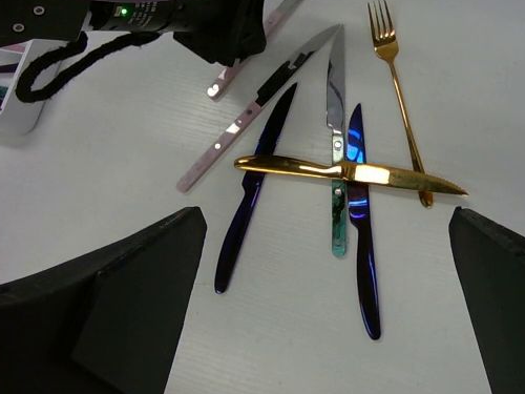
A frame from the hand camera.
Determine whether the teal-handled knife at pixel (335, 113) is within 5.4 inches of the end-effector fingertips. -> no
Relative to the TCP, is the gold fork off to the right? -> yes
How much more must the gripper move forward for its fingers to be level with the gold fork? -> About 11.2 inches, forward only.
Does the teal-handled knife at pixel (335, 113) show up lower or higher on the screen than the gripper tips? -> In the image, the teal-handled knife at pixel (335, 113) appears higher than the gripper tips.
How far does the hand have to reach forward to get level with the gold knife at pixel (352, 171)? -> 6.3 inches along the approach axis.
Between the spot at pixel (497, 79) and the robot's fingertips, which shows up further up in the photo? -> The spot at pixel (497, 79) is further up in the photo.
